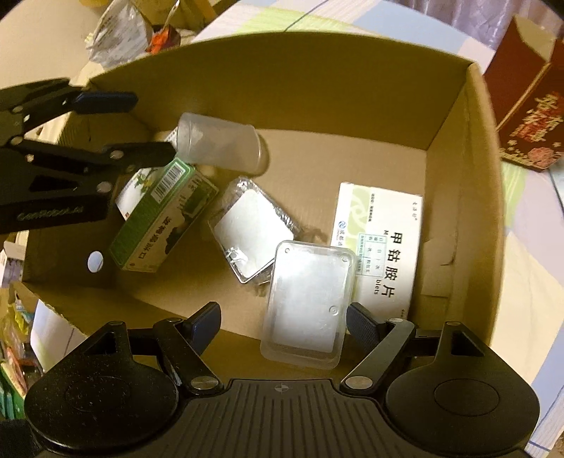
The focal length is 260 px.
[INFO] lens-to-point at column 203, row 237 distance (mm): 250
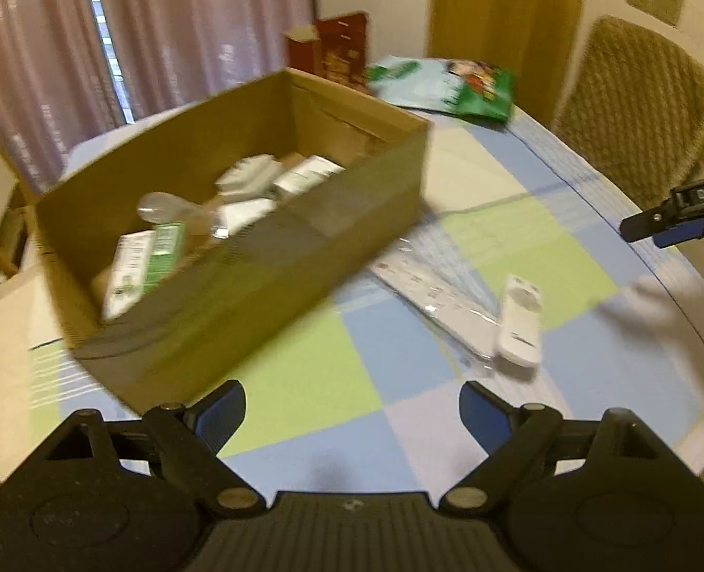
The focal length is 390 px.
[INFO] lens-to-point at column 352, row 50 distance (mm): 474
